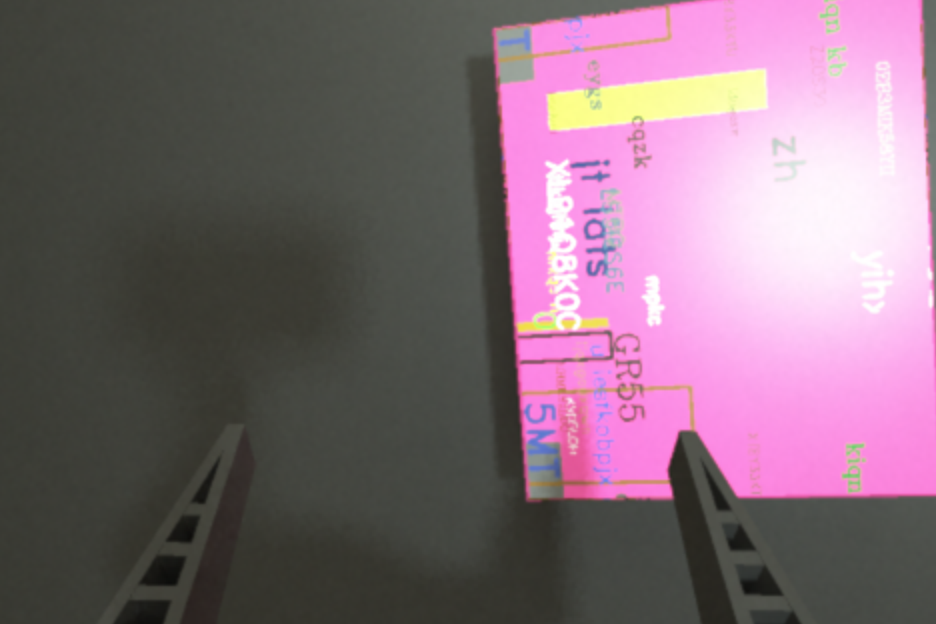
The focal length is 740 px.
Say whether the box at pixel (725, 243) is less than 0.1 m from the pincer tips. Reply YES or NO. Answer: YES.
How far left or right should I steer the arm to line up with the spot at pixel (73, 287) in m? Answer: Left by 0.122 m.
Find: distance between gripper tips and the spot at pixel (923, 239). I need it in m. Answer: About 0.111 m.
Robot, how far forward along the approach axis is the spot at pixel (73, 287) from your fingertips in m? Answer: About 0.098 m.
